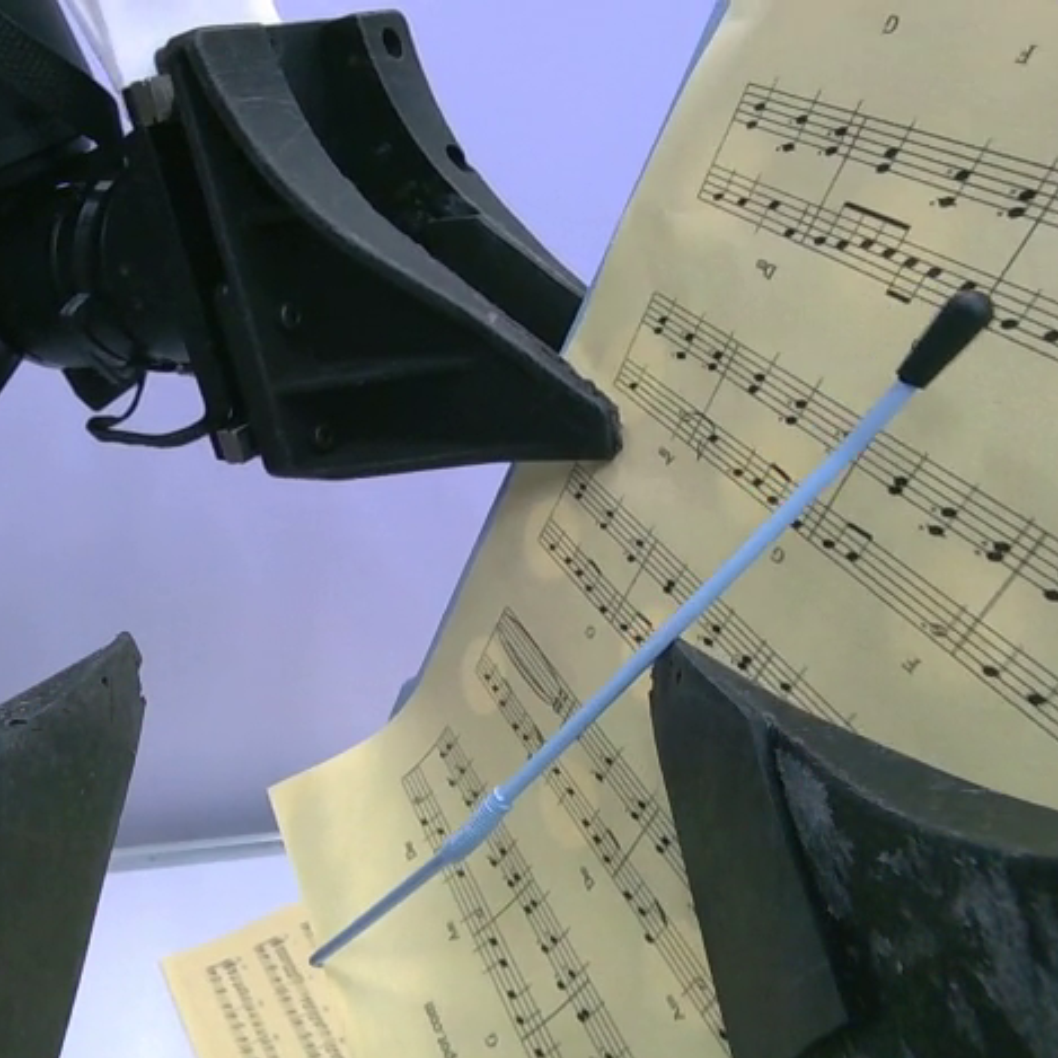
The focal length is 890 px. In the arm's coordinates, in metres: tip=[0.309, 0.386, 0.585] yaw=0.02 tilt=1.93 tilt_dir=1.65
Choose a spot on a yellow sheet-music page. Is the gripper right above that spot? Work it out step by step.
Yellow sheet-music page: pixel (862, 159)
Where the gripper would land: (345, 1045)
Error right in the image ~ 0.068 m
Error up in the image ~ 0.037 m
Image right, in the arm's axes = (cos(yaw), sin(yaw)) = (cos(0.02), sin(0.02)) = (1.000, 0.020)
Image up, in the arm's axes = (-sin(yaw), cos(yaw)) = (-0.020, 1.000)
Move = error right * image right + error up * image up = 0.068 * (1.000, 0.020) + 0.037 * (-0.020, 1.000) = (0.067, 0.038) m
New position = tip + move = (0.309, 0.386) + (0.067, 0.038) = (0.376, 0.424) m
Length of the move = sqrt(0.067**2 + 0.038**2) = 0.077 m
Lined up (within 0.02 m)? 0.077 >= 0.02, so no
